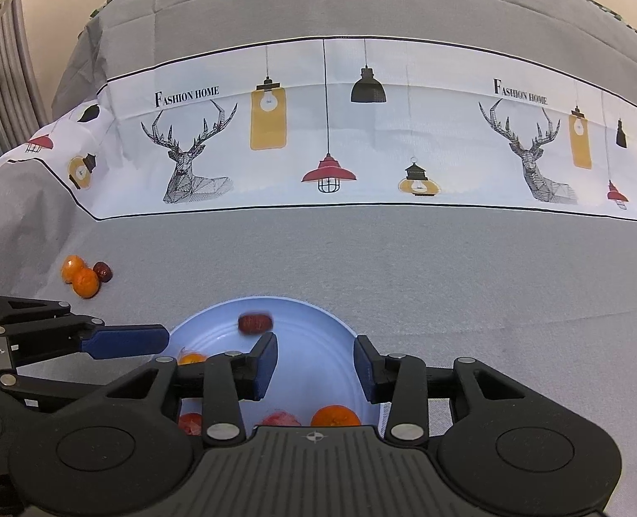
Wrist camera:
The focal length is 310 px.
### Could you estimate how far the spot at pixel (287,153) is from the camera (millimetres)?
roughly 490 mm

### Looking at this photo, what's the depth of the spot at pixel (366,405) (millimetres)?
roughly 215 mm

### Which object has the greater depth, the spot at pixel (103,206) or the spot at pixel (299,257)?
the spot at pixel (103,206)

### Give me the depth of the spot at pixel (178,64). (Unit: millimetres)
roughly 453 mm

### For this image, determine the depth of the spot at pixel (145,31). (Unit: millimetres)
roughly 415 mm

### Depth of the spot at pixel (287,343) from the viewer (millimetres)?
roughly 271 mm

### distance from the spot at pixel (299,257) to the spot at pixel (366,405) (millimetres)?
roughly 194 mm

